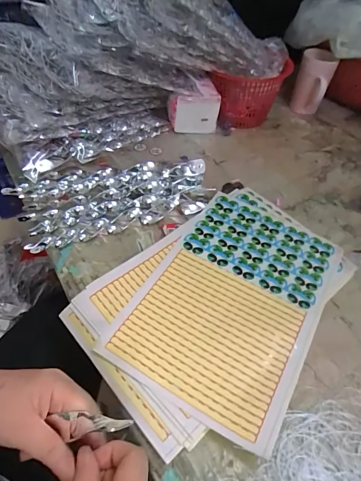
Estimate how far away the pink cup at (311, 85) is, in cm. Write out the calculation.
Opposite edges: (322, 49), (304, 114)
Actual size ≈ 16.4 cm
Size in the image = √((322 - 304)² + (114 - 49)²) = 67 px
Focal length ≈ 330 px
Depth = focal length × actual size / size in the image = 330 × 16.4 / 67 = 80.8 cm
